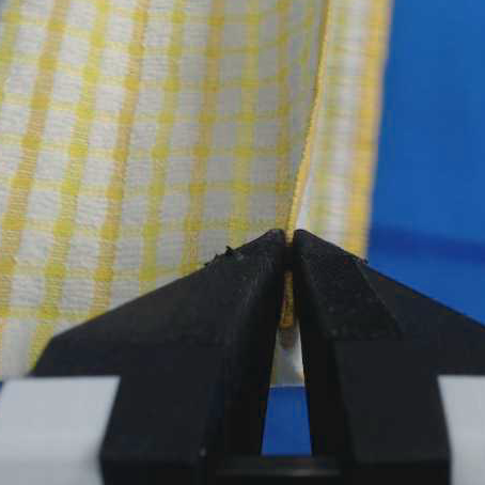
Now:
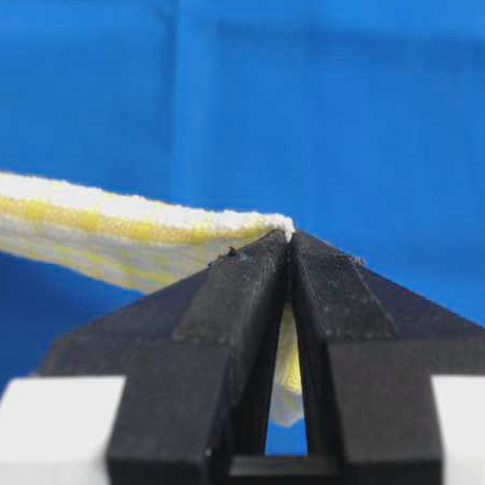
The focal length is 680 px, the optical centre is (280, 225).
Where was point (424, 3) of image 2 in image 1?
out of view
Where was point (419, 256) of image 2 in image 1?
out of view
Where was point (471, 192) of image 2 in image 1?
out of view
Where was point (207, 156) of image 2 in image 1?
out of view
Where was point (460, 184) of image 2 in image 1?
out of view
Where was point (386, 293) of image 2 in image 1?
on the gripper
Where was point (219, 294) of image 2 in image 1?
on the gripper
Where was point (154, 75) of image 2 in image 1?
out of view
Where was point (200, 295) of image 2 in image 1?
on the gripper
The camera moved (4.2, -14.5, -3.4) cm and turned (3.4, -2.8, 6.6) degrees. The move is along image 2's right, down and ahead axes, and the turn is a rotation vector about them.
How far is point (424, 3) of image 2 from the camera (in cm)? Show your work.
Match in image 1: out of view, so can't triangulate
Depth ≈ 39.9 cm
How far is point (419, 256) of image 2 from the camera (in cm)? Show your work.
Match in image 1: out of view, so can't triangulate
Depth ≈ 34.5 cm
